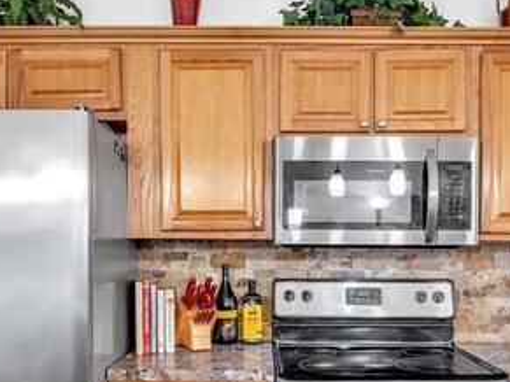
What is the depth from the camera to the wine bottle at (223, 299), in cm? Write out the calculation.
Opposite edges: (225, 264), (225, 344)
Real size across the line of sight ≈ 33.1 cm
Size in pixels = 344 - 264 = 80 px
Focal length ≈ 630 px
Depth = focal length × real size / size in pixels = 630 × 33.1 / 80 = 260.7 cm
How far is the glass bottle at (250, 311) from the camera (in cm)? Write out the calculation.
Opposite edges: (252, 279), (252, 343)
Real size across the line of sight ≈ 26.8 cm
Size in pixels = 343 - 279 = 64 px
Depth = focal length × real size / size in pixels = 630 × 26.8 / 64 = 263.8 cm
